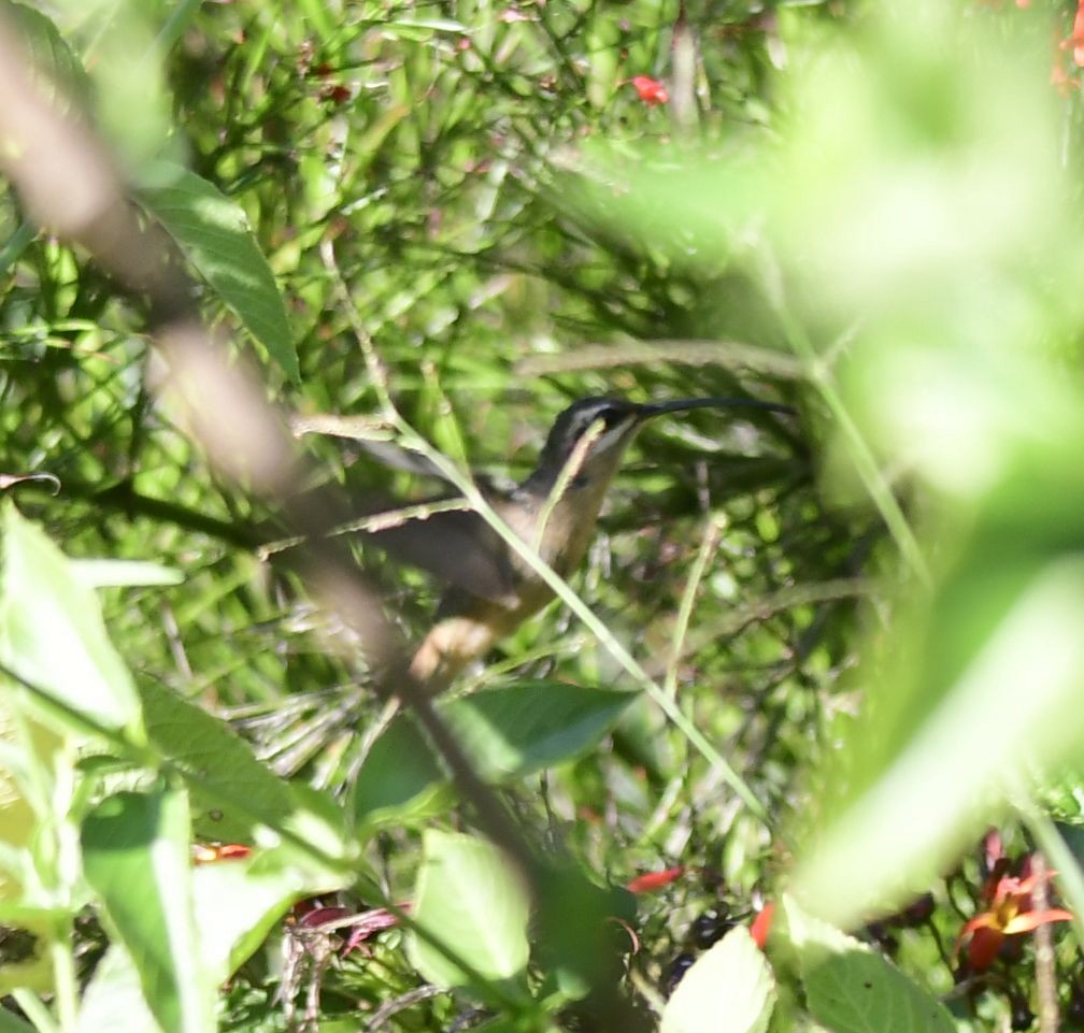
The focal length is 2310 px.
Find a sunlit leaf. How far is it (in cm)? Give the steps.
Location: (225, 257)
Endpoints: (170, 170), (298, 376)
Apparent size = sqrt((298 - 170)**2 + (376 - 170)**2) = 243 px
Real size ~ 5.1 cm
Distance from the camera = focal length * real size / apparent size = 2310 * 5.1 / 243 = 48.5 cm
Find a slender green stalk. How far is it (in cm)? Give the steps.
Location: (536, 560)
Endpoints: (327, 244), (770, 829)
Apparent size = sqrt((770 - 327)**2 + (829 - 244)**2) = 734 px
Real size ~ 15.7 cm
Distance from the camera = focal length * real size / apparent size = 2310 * 15.7 / 734 = 49.4 cm
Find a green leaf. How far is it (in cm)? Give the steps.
Location: (488, 743)
Endpoints: (354, 790), (633, 694)
Apparent size = sqrt((633 - 354)**2 + (790 - 694)**2) = 295 px
Real size ~ 6.2 cm
Distance from the camera = focal length * real size / apparent size = 2310 * 6.2 / 295 = 48.5 cm
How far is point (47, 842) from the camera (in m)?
0.449
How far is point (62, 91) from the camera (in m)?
0.472
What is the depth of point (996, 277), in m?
0.349
